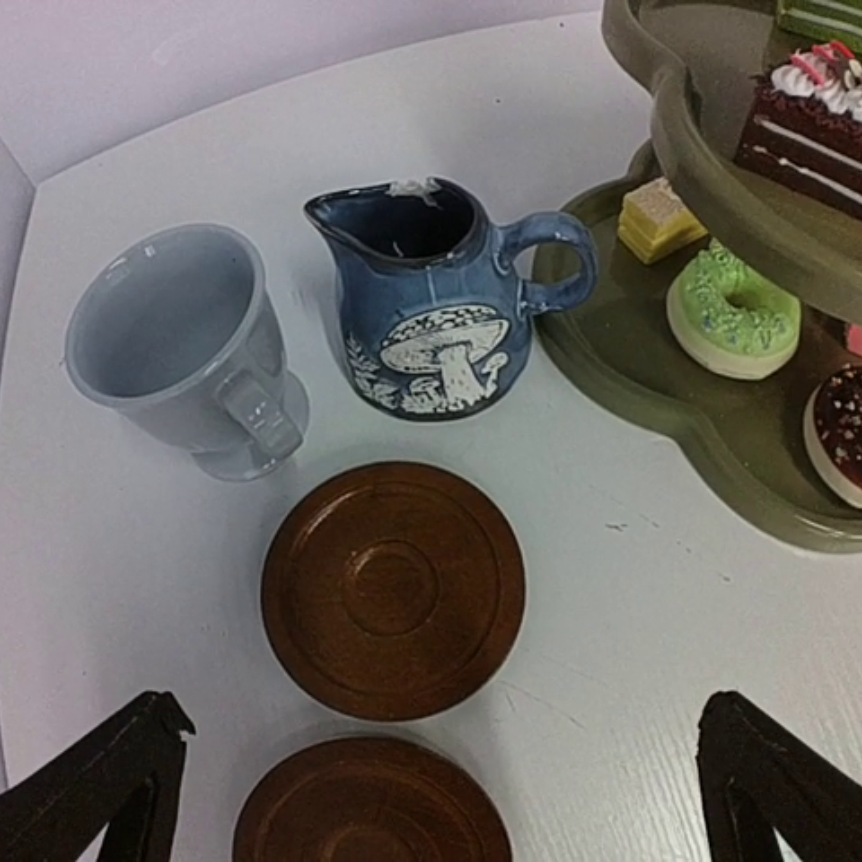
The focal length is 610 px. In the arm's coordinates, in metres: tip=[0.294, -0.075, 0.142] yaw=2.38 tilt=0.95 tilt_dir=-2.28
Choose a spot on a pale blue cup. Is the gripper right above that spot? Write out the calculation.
Pale blue cup: pixel (176, 345)
Spot straight below the gripper: (475, 732)
Error right in the picture ≈ -0.126 m
Error up in the picture ≈ 0.151 m
Picture right, in the arm's axes = (cos(yaw), sin(yaw)) = (cos(2.38), sin(2.38)) = (-0.724, 0.690)
Picture up, in the arm's axes = (-sin(yaw), cos(yaw)) = (-0.690, -0.724)
Move = error right * picture right + error up * picture up = -0.126 * (-0.724, 0.690) + 0.151 * (-0.690, -0.724) = (-0.013, -0.196) m
Target = tip + move = (0.294, -0.075) + (-0.013, -0.196) = (0.281, -0.271) m
Distance to move = sqrt((-0.013)^2 + (-0.196)^2) = 0.196 m
Lined up (within 0.02 m)? 0.196 >= 0.02, so no
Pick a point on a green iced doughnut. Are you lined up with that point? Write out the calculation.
Green iced doughnut: pixel (735, 322)
Spot straight below the gripper: (475, 732)
Error right in the picture ≈ 0.122 m
Error up in the picture ≈ 0.160 m
Picture right, in the arm's axes = (cos(yaw), sin(yaw)) = (cos(2.38), sin(2.38)) = (-0.724, 0.690)
Picture up, in the arm's axes = (-sin(yaw), cos(yaw)) = (-0.690, -0.724)
Move = error right * picture right + error up * picture up = 0.122 * (-0.724, 0.690) + 0.160 * (-0.690, -0.724) = (-0.199, -0.032) m
Target = tip + move = (0.294, -0.075) + (-0.199, -0.032) = (0.095, -0.107) m
Distance to move = sqrt((-0.199)^2 + (-0.032)^2) = 0.202 m
Lined up (within 0.02 m)? 0.202 >= 0.02, so no
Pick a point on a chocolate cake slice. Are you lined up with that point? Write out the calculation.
Chocolate cake slice: pixel (830, 133)
Spot straight below the gripper: (475, 732)
Error right in the picture ≈ 0.112 m
Error up in the picture ≈ 0.139 m
Picture right, in the arm's axes = (cos(yaw), sin(yaw)) = (cos(2.38), sin(2.38)) = (-0.724, 0.690)
Picture up, in the arm's axes = (-sin(yaw), cos(yaw)) = (-0.690, -0.724)
Move = error right * picture right + error up * picture up = 0.112 * (-0.724, 0.690) + 0.139 * (-0.690, -0.724) = (-0.177, -0.023) m
Target = tip + move = (0.294, -0.075) + (-0.177, -0.023) = (0.117, -0.098) m
Distance to move = sqrt((-0.177)^2 + (-0.023)^2) = 0.178 m
Lined up (within 0.02 m)? 0.178 >= 0.02, so no
